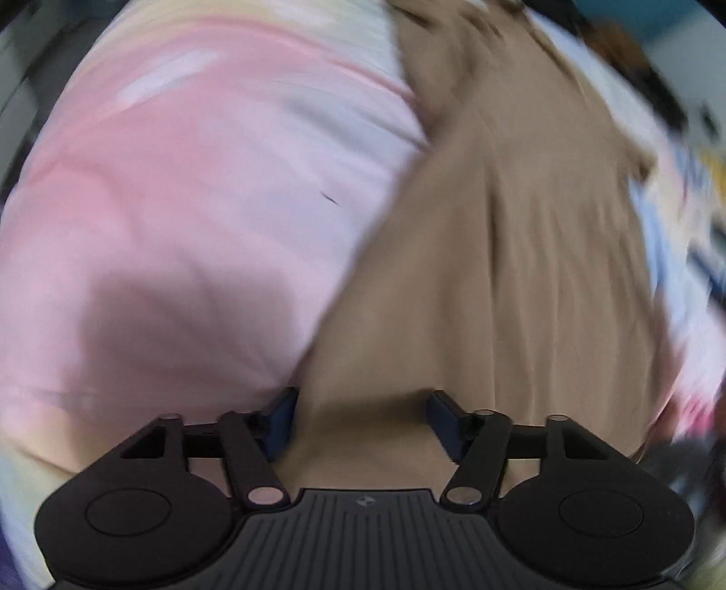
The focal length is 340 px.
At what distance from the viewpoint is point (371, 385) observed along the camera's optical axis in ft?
0.476

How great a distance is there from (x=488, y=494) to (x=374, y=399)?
0.292ft

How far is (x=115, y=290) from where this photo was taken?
0.404 feet

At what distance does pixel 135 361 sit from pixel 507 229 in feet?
0.686

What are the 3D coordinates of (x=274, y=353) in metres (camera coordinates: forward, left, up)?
(0.144, 0.040, -0.016)

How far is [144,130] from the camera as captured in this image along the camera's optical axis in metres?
0.142

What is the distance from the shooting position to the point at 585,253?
223 millimetres

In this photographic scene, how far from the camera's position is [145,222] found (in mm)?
134

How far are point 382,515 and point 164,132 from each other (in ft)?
0.674

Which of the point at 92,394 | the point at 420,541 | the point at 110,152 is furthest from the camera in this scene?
the point at 110,152

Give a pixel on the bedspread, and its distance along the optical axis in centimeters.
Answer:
(191, 318), 13.4 centimeters

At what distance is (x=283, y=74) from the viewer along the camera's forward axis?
0.179m

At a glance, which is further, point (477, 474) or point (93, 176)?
point (93, 176)

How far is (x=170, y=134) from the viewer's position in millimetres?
146

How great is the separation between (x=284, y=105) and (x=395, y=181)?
0.085 meters

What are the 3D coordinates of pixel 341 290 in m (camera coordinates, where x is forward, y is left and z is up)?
(0.160, 0.012, 0.013)

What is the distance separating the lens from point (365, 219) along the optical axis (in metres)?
0.174

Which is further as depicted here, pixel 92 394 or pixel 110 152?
pixel 110 152
